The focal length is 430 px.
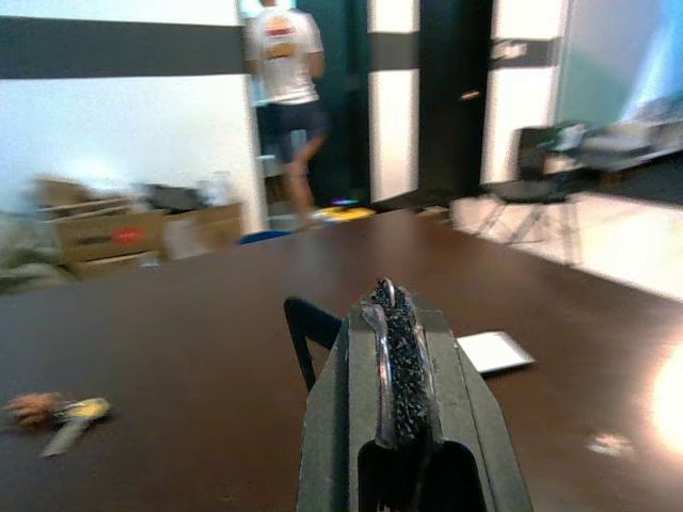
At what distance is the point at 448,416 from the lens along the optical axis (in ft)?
0.23

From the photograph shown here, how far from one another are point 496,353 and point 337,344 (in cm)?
32.1

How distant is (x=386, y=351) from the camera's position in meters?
0.08

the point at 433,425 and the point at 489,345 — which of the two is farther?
the point at 489,345

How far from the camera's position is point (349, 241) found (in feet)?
2.51

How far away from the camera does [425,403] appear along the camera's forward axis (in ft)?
0.24

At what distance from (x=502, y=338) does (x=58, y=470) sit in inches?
14.01

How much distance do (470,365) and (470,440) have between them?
16 mm

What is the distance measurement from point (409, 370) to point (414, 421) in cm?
1.0

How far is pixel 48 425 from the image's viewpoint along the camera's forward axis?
319 mm

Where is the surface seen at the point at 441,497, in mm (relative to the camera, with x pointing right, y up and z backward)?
(16, -40, -70)

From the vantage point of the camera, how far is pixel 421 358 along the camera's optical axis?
81mm

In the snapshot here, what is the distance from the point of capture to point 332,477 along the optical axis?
2.45 inches

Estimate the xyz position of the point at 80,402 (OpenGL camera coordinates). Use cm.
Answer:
(-20.9, -12.1, -34.1)

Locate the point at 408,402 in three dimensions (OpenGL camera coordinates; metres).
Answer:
(0.011, -0.026, -0.073)

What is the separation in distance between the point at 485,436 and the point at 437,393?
1.0 cm

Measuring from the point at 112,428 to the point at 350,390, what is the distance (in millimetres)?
312

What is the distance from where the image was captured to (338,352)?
8.5 cm

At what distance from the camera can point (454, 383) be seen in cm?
7.7
